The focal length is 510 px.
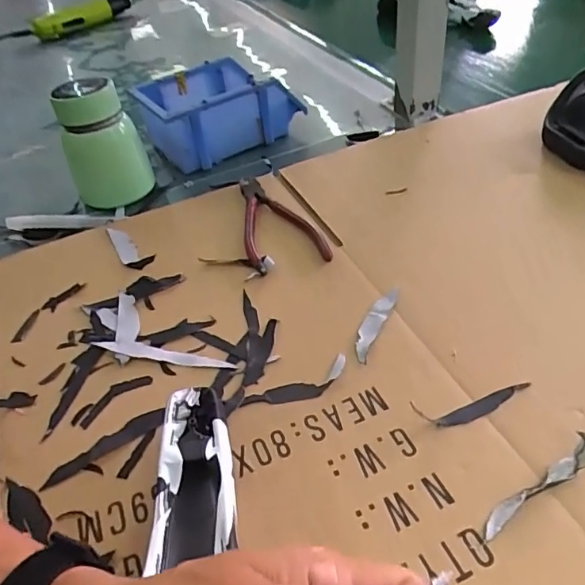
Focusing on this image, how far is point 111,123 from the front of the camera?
1.735ft

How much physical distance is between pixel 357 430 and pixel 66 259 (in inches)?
12.66

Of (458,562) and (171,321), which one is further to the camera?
(171,321)

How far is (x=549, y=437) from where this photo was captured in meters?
0.306

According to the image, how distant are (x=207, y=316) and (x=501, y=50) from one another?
2026mm

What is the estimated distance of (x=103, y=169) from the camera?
551 millimetres

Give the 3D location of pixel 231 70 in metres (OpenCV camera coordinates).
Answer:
(-0.078, -0.285, 0.657)

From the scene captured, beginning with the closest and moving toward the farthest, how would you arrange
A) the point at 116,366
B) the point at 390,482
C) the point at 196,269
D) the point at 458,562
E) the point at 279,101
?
the point at 458,562 < the point at 390,482 < the point at 116,366 < the point at 196,269 < the point at 279,101

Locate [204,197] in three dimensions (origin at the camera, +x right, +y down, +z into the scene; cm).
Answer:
(-9.1, -9.9, 53.4)

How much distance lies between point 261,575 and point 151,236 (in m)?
0.378

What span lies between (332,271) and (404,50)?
31.0cm

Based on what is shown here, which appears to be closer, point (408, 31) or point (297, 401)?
point (297, 401)

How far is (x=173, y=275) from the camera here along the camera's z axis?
44.9 cm

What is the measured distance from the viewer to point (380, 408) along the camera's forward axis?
1.102 ft

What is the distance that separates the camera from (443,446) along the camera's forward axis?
0.313 metres

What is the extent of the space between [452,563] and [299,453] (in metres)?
0.103

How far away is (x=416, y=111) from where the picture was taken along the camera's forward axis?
0.630 meters

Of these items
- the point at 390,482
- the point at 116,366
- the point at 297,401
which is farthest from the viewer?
the point at 116,366

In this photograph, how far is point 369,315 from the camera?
393mm

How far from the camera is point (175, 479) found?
28.7cm

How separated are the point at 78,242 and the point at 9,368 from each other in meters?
0.154

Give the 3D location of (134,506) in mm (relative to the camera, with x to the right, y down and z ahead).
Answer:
(-94, 127, 304)

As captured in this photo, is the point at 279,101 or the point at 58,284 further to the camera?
the point at 279,101
